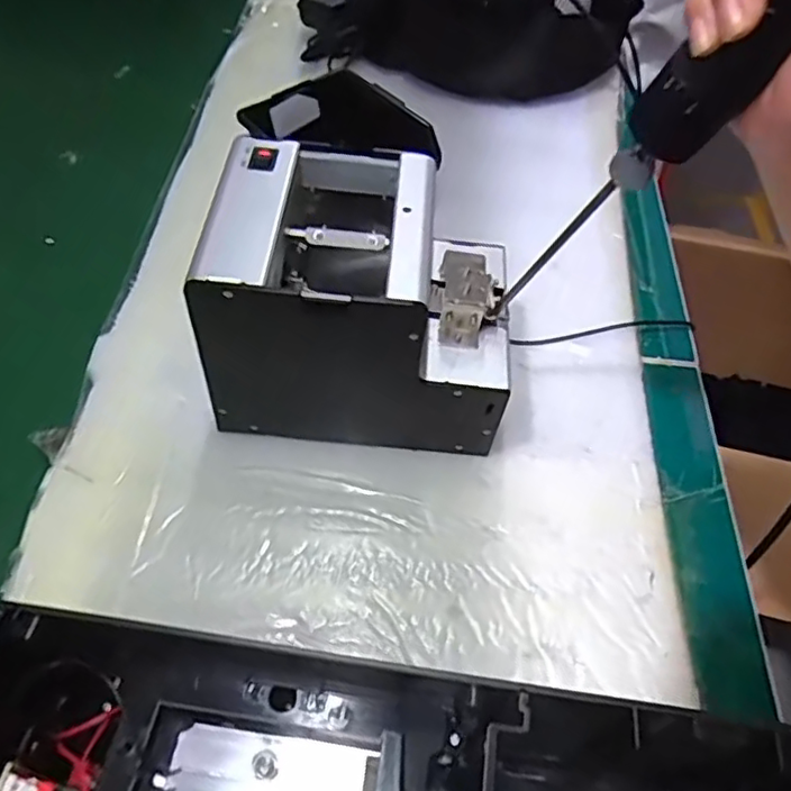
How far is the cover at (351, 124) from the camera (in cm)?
59.1
